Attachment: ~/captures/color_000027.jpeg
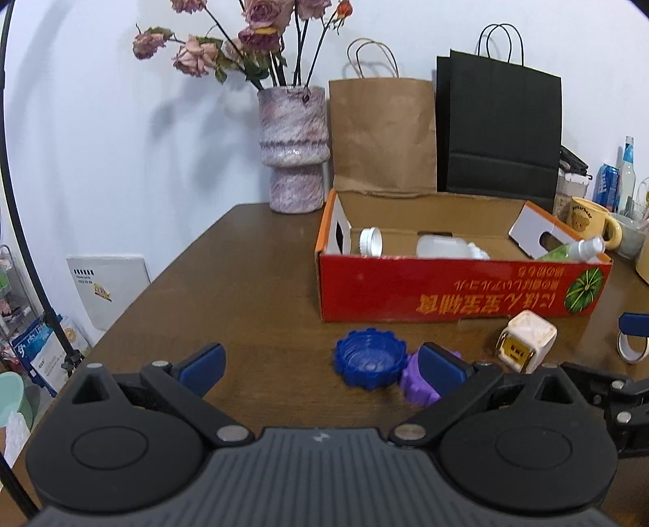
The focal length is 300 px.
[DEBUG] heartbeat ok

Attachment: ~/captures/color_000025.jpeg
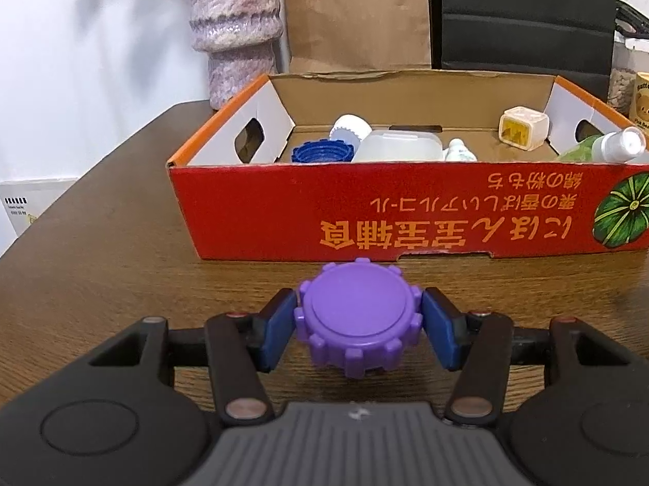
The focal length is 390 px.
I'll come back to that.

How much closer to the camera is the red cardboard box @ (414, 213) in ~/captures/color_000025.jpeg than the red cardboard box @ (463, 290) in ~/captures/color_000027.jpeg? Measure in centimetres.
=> 3.5
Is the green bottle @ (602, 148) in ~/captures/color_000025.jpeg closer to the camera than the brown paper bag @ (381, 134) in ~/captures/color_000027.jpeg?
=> Yes.
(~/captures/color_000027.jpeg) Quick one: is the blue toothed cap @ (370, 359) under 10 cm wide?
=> Yes.
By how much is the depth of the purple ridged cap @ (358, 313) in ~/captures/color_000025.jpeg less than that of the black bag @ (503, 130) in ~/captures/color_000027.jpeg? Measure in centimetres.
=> 30.6
